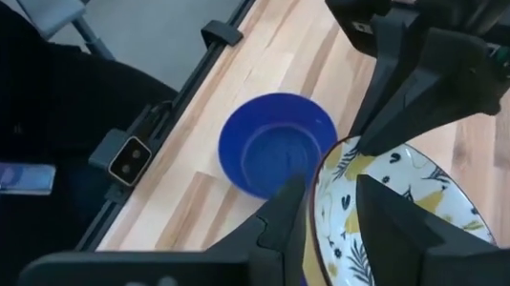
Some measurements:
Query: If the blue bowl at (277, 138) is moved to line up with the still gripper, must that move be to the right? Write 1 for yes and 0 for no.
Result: 1
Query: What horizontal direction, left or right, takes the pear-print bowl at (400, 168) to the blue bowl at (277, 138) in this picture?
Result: Left.
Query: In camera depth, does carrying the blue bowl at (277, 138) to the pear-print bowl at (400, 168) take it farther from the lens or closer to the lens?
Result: Closer.
